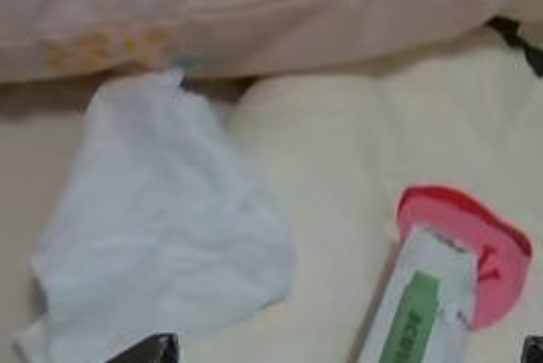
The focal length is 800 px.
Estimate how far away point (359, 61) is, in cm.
39.7
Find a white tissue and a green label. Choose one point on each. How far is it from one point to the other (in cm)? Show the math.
White tissue: at (167, 238), depth: about 29.6 cm
Green label: at (414, 319), depth: about 32.1 cm
Offset across the image: about 10.0 cm
Depth offset = 32.1 - 29.6 = 2.5 cm
Straight-line distance = sqrt(offset across the image^2 + depth offset^2) = sqrt(10.0^2 + 2.5^2) = 10.3 cm
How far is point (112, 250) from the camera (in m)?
0.29
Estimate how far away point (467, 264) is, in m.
0.34
